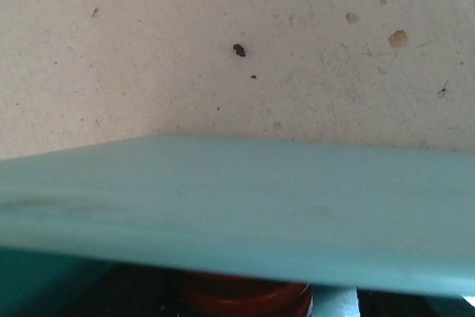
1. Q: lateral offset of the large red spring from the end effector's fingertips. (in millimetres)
Probably 8 mm left.
